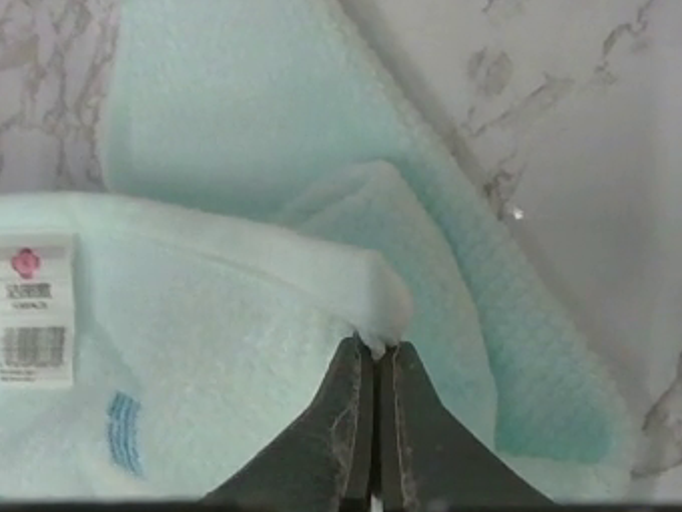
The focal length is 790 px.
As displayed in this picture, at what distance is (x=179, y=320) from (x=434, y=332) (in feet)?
0.236

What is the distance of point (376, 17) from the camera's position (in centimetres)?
22.7

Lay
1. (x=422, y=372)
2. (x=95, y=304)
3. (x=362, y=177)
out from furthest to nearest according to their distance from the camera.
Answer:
(x=95, y=304) > (x=362, y=177) > (x=422, y=372)

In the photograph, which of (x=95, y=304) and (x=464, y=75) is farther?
(x=95, y=304)

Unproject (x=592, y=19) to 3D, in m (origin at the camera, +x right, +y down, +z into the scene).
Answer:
(0.064, -0.060, 0.195)

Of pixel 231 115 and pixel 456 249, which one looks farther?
pixel 231 115

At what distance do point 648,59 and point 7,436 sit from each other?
22.5 centimetres

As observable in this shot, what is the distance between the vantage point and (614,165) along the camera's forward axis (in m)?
0.194

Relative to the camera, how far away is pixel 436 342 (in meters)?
0.195

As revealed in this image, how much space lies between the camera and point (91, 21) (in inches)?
11.32

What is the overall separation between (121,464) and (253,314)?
0.241 feet

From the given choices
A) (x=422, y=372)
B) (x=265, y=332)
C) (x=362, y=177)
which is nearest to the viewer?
(x=422, y=372)

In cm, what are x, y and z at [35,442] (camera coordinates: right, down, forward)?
(-9.7, 5.9, 25.5)

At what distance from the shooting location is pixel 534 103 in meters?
0.204

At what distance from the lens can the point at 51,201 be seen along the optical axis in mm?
238

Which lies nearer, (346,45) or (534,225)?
(534,225)

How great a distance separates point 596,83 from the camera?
0.195m

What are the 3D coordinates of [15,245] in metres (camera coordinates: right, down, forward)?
(-0.100, -0.003, 0.247)

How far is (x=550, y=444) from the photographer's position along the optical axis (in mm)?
197

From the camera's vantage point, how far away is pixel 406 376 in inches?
4.84

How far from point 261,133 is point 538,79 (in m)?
0.087

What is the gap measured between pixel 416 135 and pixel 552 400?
0.080m
